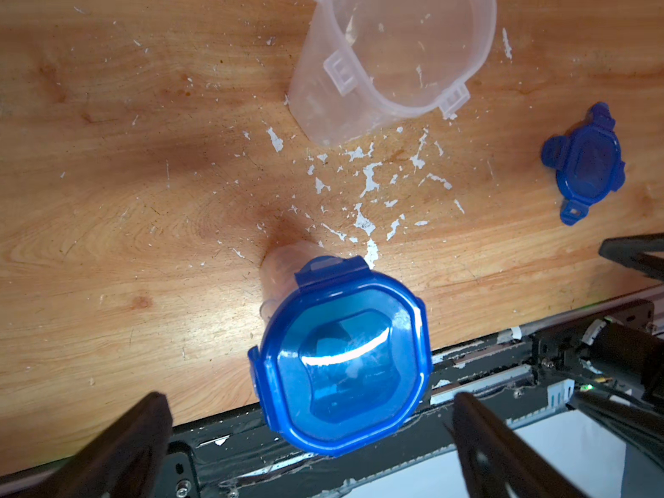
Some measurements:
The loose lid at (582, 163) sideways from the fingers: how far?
12.2 in to the right, roughly.
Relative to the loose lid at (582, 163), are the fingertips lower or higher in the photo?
The fingertips are lower in the photo.
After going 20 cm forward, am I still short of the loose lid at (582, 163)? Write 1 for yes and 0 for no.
1
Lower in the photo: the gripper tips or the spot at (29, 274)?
The gripper tips are lower in the photo.
